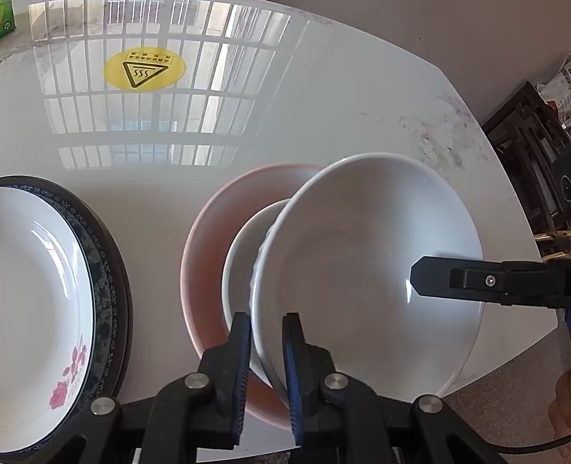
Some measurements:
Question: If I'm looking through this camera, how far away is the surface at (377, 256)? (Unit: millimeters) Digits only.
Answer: 153

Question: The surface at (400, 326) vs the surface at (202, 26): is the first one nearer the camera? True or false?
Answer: True.

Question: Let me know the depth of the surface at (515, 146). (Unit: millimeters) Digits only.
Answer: 1586

